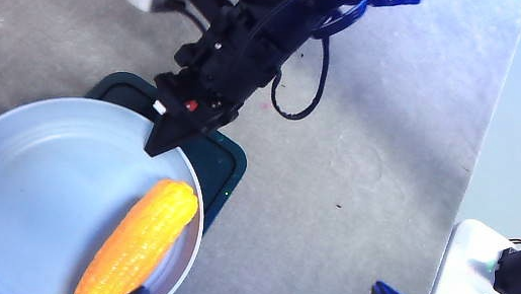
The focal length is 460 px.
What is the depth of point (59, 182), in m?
0.41
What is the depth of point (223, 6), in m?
0.32
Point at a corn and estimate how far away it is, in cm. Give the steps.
Pixel: (152, 225)
Endpoints: (108, 237), (152, 272)
Size in pixels = √((152 − 108)² + (272 − 237)²) = 56 px
Actual size ≈ 4.5 cm
Depth = focal length × actual size ÷ size in pixels = 460 × 4.5 ÷ 56 = 37.0 cm
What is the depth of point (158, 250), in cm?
37.5
